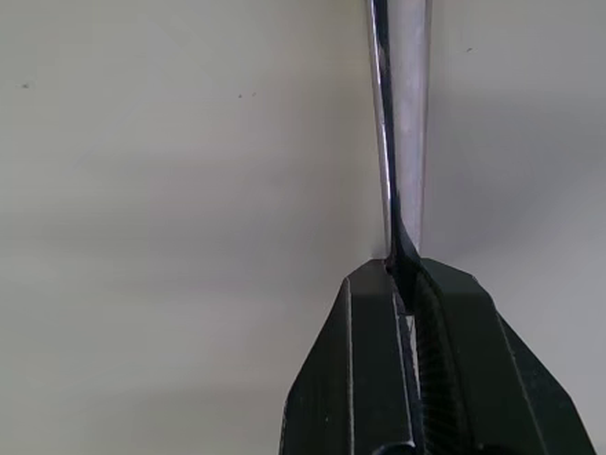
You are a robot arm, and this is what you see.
which nearer the surface at (137, 11) vs the surface at (197, 404) = the surface at (137, 11)
the surface at (300, 244) camera distance = 101 mm
the surface at (288, 26) → the surface at (332, 148) length = 21 mm
